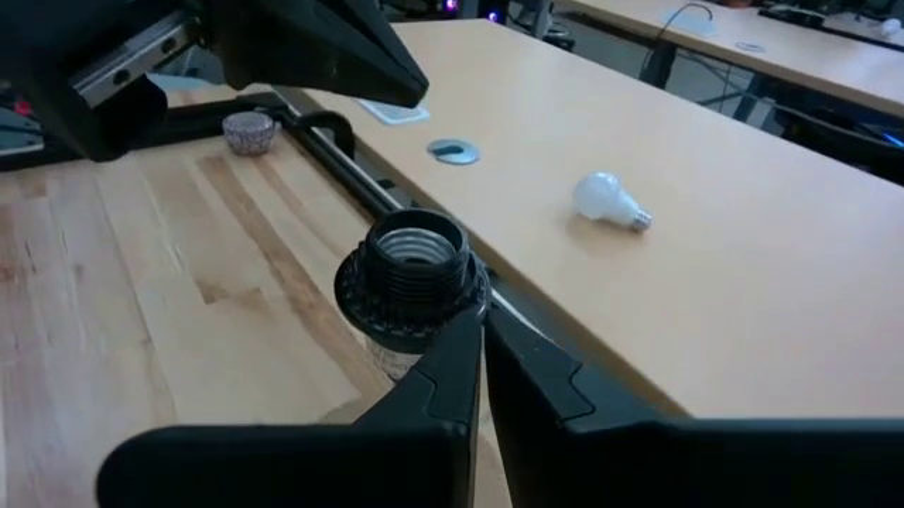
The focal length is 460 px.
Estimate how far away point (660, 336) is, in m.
0.425
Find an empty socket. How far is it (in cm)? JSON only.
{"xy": [411, 271], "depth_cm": 14.3}
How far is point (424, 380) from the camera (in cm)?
7.0
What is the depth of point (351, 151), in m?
0.663
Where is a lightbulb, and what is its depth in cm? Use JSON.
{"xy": [608, 201], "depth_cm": 54.9}
